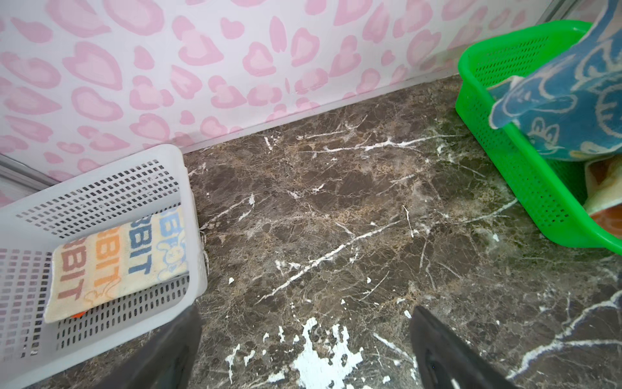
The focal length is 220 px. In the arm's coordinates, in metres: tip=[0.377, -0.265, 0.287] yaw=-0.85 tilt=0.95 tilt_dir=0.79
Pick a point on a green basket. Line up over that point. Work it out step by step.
Green basket: at (547, 184)
Going straight down, the gripper lands at: (317, 318)
Gap right in the picture ≈ 0.310 m
Gap up in the picture ≈ 0.143 m
Picture right, in the arm's axes = (cos(yaw), sin(yaw)) = (cos(-0.85), sin(-0.85)) = (0.660, -0.751)
Picture up, in the arm's axes = (-sin(yaw), cos(yaw)) = (0.751, 0.660)
Move = gap right · picture right + gap up · picture up = 0.310 · (0.660, -0.751) + 0.143 · (0.751, 0.660) = (0.312, -0.138) m
Goal = tip + move = (0.377, -0.265) + (0.312, -0.138) = (0.689, -0.403) m
Length of the move = √(0.312² + (-0.138)²) = 0.341 m
Already lined up (within 0.02 m)? 0.341 ≥ 0.02, so no
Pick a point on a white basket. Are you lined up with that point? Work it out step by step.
White basket: at (139, 185)
Going straight down, the gripper lands at: (317, 318)
Gap right in the picture ≈ -0.320 m
Gap up in the picture ≈ 0.207 m
Picture right, in the arm's axes = (cos(yaw), sin(yaw)) = (cos(-0.85), sin(-0.85)) = (0.660, -0.751)
Picture up, in the arm's axes = (-sin(yaw), cos(yaw)) = (0.751, 0.660)
Move = gap right · picture right + gap up · picture up = -0.320 · (0.660, -0.751) + 0.207 · (0.751, 0.660) = (-0.056, 0.377) m
Goal = tip + move = (0.377, -0.265) + (-0.056, 0.377) = (0.321, 0.112) m
Length of the move = √((-0.056)² + 0.377²) = 0.381 m
Lined up (within 0.02 m)? 0.381 ≥ 0.02, so no
